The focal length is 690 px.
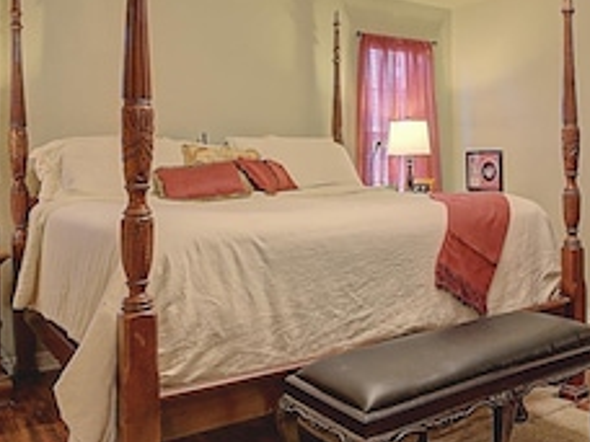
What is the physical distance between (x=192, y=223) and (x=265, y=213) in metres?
0.35

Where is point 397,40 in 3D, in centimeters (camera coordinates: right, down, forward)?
(82, -144, 534)

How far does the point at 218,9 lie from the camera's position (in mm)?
4753

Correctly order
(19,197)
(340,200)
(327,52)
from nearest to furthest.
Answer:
(340,200)
(19,197)
(327,52)

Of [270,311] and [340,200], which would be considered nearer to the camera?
[270,311]

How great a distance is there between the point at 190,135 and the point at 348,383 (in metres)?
2.92

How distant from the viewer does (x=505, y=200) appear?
3.10 m

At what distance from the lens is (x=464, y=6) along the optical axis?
18.1 ft

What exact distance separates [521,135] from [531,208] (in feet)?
7.05

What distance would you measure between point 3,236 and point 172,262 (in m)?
2.27

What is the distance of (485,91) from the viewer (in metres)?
5.40

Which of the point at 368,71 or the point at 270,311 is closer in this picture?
the point at 270,311

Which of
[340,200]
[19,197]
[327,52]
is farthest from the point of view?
[327,52]

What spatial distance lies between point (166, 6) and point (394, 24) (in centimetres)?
179

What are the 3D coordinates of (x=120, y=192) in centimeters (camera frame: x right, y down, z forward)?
(-85, -17, 400)

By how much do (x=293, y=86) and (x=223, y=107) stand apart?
21.2 inches

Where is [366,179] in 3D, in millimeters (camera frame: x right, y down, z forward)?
(576, -327, 5300)

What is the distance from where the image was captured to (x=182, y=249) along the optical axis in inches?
95.1

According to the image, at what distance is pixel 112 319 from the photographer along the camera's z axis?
230cm

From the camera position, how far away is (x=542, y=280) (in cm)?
311

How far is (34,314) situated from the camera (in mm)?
3886

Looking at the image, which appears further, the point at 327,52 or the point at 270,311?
the point at 327,52

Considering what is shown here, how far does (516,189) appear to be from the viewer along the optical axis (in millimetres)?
5229
